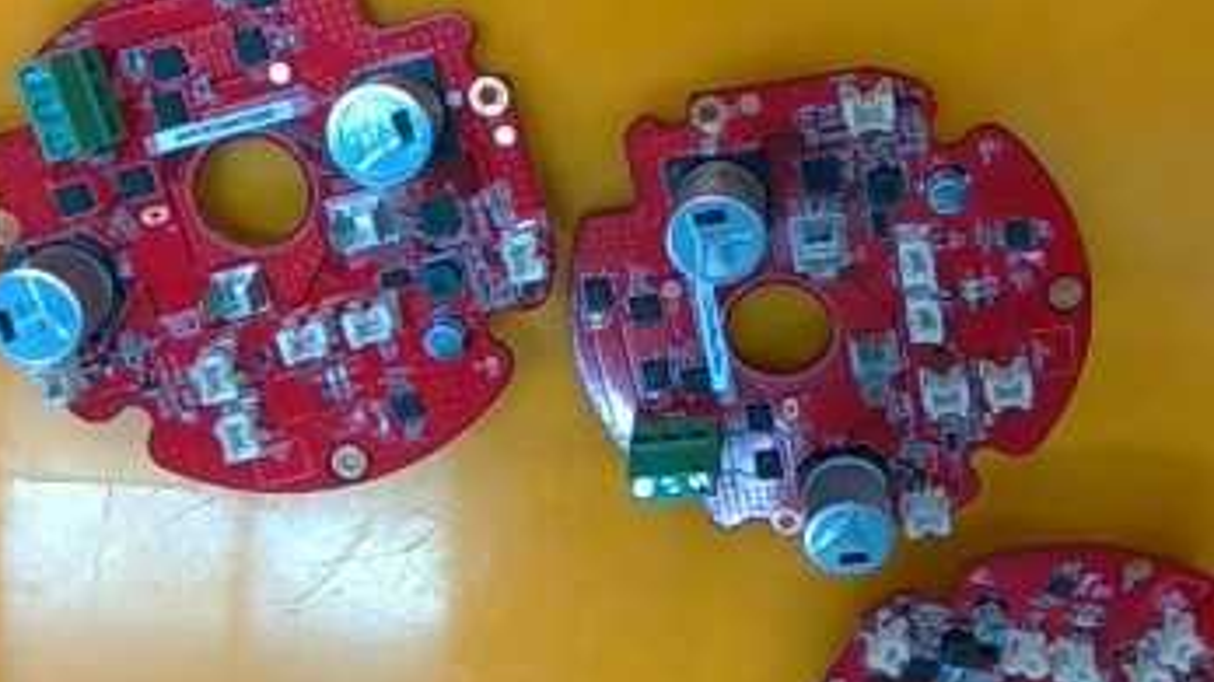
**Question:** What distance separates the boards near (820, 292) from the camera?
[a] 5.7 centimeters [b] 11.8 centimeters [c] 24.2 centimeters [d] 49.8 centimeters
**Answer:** c

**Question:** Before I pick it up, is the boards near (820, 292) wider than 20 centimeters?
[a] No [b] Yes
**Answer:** a

